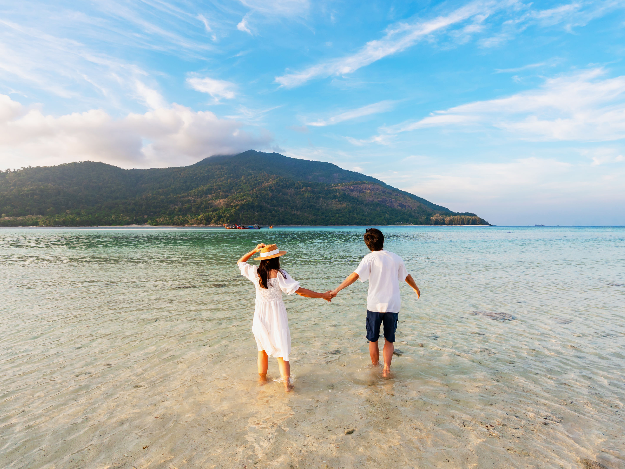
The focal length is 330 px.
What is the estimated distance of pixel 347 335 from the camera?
9467 mm

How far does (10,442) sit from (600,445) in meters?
8.16

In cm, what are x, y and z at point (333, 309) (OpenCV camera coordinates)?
(78, 282, 1243)

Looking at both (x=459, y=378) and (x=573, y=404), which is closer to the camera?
(x=573, y=404)

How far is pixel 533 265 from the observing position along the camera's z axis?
26499 millimetres

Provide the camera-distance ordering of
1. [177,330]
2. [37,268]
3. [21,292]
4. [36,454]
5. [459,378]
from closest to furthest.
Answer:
[36,454], [459,378], [177,330], [21,292], [37,268]

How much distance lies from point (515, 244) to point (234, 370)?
58016 millimetres

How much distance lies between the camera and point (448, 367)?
727 cm

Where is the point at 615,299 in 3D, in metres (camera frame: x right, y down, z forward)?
(12.70, 2.74, 13.97)

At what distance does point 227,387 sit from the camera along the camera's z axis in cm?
634

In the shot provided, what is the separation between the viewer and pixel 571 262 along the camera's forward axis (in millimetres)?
28443

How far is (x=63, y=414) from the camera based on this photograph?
5.35 meters

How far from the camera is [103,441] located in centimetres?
465

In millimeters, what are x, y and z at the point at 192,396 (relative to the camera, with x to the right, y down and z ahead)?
(-2170, 2934, 5975)

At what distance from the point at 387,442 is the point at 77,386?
583 centimetres

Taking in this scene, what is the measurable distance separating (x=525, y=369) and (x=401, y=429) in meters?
3.94

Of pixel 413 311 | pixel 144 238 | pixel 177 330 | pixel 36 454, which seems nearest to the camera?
pixel 36 454

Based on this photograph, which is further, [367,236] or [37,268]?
[37,268]

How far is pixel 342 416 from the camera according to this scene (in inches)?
208

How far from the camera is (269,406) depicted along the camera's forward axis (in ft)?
18.5

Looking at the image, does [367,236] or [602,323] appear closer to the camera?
[367,236]

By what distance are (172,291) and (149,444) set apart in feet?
39.3

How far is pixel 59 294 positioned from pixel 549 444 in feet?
59.7
